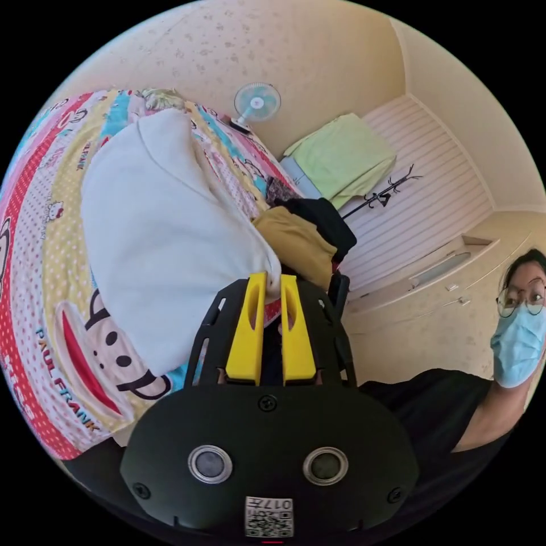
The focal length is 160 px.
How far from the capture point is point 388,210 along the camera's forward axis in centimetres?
171.9

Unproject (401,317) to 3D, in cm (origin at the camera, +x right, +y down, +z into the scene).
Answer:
(102.1, 30.5, 103.3)

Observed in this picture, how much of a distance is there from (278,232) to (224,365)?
40.6cm

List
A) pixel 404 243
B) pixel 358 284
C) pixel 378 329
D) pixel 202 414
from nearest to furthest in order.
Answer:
pixel 202 414 < pixel 378 329 < pixel 404 243 < pixel 358 284

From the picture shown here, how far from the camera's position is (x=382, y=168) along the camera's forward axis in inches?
54.30

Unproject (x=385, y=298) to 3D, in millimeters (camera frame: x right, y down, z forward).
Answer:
(1281, 228, 1590)

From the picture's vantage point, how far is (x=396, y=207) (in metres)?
1.66

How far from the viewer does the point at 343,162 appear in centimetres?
151.0

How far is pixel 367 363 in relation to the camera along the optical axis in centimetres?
85.3

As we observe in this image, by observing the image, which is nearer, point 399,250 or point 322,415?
point 322,415

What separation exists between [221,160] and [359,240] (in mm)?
2124

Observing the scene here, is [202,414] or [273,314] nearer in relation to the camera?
[202,414]

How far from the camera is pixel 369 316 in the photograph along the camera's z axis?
1389 millimetres

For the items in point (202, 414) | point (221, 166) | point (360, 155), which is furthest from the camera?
point (360, 155)

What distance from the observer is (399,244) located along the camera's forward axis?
1844mm

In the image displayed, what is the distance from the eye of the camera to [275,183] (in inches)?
29.78

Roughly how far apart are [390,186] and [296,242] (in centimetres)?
209.9

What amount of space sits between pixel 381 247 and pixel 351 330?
1.42 m

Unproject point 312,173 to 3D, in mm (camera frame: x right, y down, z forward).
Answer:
(464, -1311, 1708)

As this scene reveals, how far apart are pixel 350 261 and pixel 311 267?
7.154 feet

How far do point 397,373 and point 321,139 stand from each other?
8.002 ft

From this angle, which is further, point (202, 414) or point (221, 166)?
point (221, 166)

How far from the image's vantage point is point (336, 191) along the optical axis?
5.498 ft
